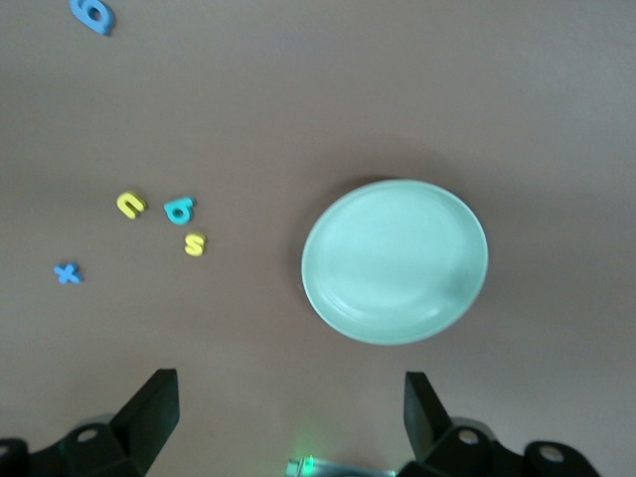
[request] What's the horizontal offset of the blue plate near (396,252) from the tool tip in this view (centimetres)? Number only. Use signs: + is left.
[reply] -9.7
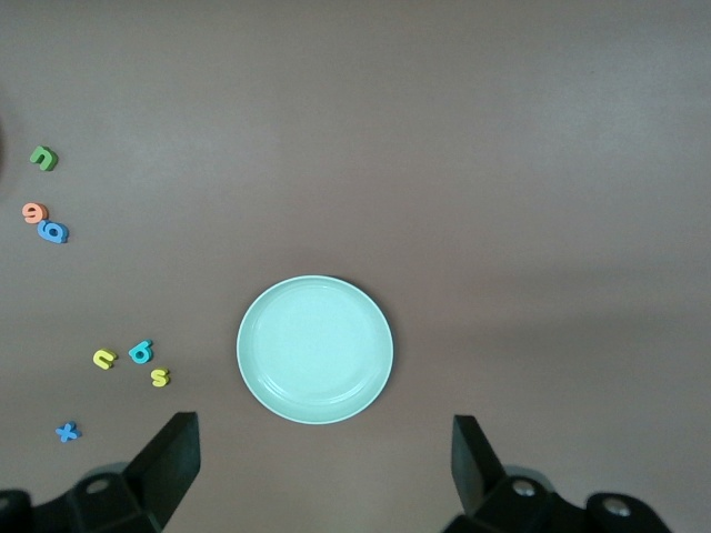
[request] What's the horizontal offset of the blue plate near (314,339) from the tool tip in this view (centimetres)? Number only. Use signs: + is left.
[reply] 4.2
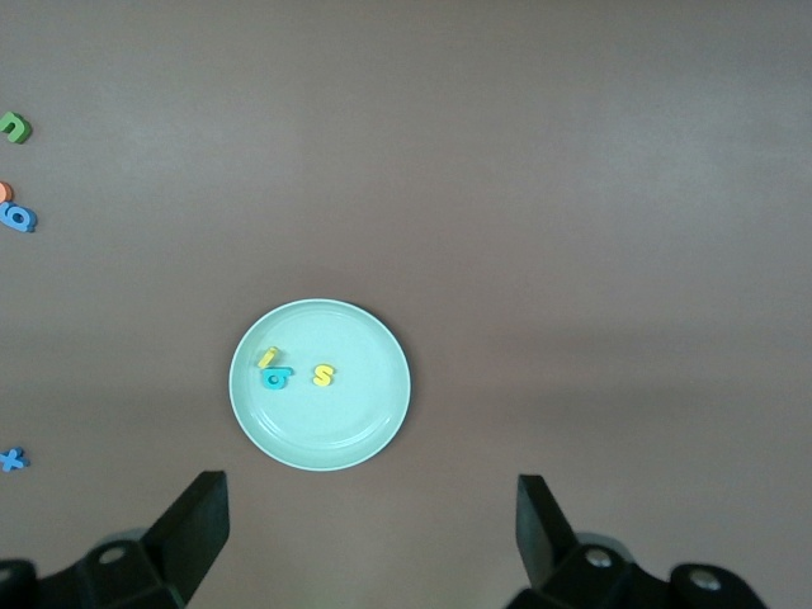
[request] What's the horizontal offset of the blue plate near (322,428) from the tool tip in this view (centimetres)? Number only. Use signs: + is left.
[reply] 8.6
